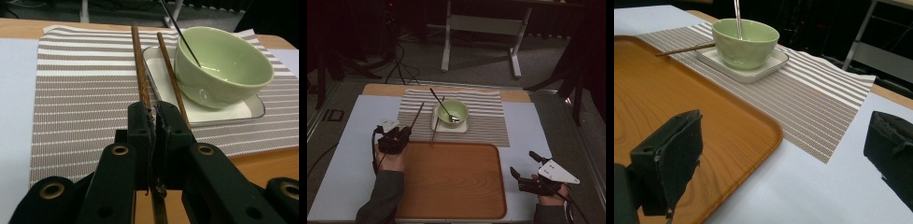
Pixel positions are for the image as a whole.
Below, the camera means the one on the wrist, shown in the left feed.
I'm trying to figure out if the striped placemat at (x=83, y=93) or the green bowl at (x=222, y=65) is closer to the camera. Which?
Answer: The striped placemat is closer to the camera.
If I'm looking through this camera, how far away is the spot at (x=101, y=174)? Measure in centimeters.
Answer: Estimated at 6.0 centimeters.
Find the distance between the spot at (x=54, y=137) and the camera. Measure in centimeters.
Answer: Looks like 19.8 centimeters.
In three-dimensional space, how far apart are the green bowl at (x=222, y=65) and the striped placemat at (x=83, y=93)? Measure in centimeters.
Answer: About 20.5 centimeters apart.
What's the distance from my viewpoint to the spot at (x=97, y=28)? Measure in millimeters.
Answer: 382 millimeters from the camera.
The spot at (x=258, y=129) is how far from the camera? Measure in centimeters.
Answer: Roughly 28.3 centimeters.
